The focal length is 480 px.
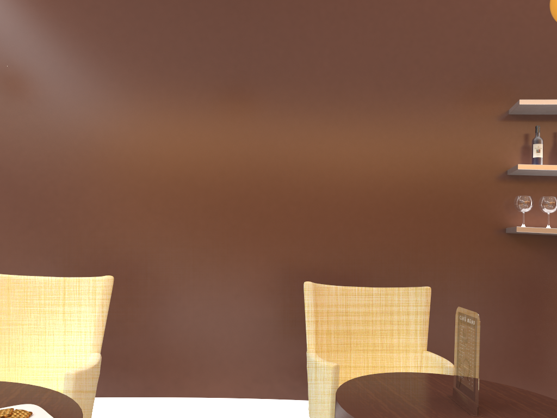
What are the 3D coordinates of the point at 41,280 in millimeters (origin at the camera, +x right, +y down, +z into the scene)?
(-1149, 347, 2339)

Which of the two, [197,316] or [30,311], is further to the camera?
[197,316]

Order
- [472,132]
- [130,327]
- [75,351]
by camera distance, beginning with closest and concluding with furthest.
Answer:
1. [75,351]
2. [130,327]
3. [472,132]

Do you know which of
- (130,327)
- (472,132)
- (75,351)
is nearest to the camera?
(75,351)

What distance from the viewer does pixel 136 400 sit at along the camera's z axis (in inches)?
134

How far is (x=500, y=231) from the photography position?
3.47 m

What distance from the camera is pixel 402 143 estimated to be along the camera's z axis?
3.59 m

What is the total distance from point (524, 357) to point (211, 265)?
229 centimetres

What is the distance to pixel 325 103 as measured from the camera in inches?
142

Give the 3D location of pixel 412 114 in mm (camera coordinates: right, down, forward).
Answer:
(1001, -708, 3600)

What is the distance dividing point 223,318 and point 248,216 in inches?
29.4

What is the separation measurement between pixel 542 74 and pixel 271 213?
2213 millimetres

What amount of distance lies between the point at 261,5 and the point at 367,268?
2.11 meters

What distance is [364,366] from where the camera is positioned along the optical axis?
2.72 m

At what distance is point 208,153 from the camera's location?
3.49 metres

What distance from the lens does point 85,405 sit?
193 centimetres

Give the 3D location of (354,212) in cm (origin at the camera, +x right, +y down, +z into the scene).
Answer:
(56, 3, 356)

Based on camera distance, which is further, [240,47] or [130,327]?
[240,47]

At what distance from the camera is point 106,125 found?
133 inches

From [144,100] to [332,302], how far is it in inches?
76.6

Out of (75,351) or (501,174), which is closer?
(75,351)

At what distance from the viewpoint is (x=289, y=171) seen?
11.7ft

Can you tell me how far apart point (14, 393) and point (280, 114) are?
255 centimetres
